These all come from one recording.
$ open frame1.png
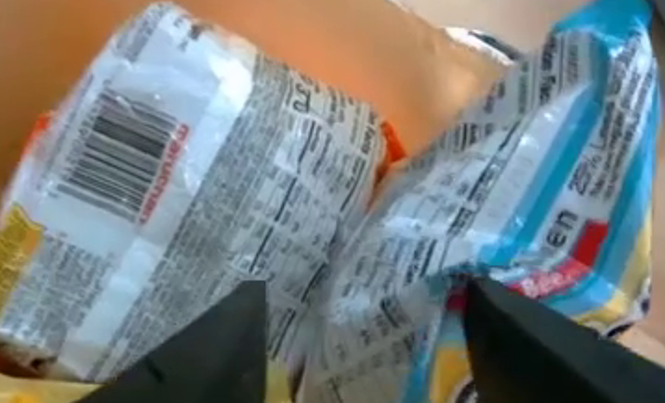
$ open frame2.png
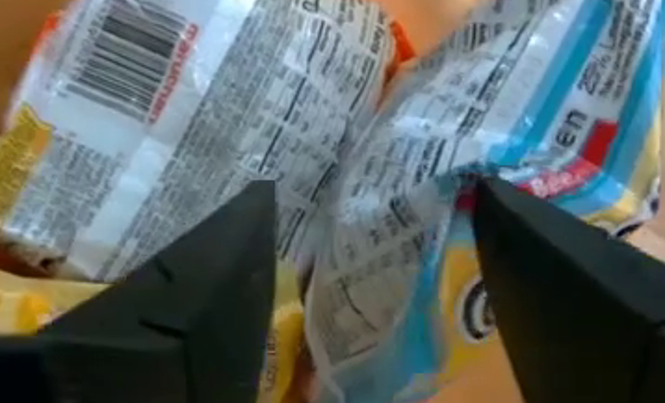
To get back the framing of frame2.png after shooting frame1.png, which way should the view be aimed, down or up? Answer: down
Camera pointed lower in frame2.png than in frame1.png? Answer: yes
